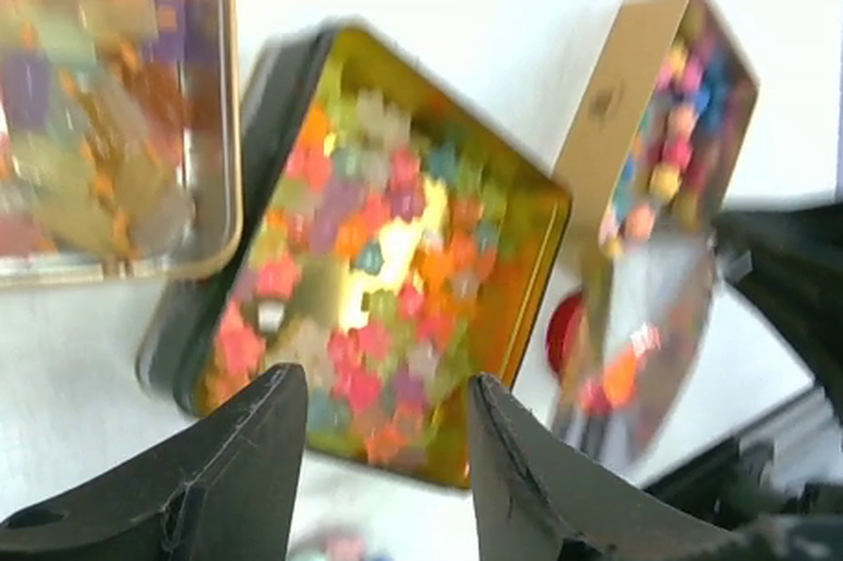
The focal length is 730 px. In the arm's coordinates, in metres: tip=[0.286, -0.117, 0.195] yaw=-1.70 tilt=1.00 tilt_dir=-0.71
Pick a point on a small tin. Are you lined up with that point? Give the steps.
Small tin: at (389, 271)
Where the gripper would land if lowered straight down: (106, 310)
Gap right in the image ~ 0.138 m
Gap up in the image ~ 0.012 m
Image right, in the arm's axes = (cos(yaw), sin(yaw)) = (cos(-1.70), sin(-1.70)) = (-0.129, -0.992)
Image up, in the arm's axes = (-sin(yaw), cos(yaw)) = (0.992, -0.129)
Move = gap right * image right + gap up * image up = 0.138 * (-0.129, -0.992) + 0.012 * (0.992, -0.129) = (-0.006, -0.138) m
Target = tip + move = (0.286, -0.117) + (-0.006, -0.138) = (0.280, -0.255) m
Distance to move = sqrt((-0.006)**2 + (-0.138)**2) = 0.138 m
Lined up (within 0.02 m)? 0.138 >= 0.02, so no
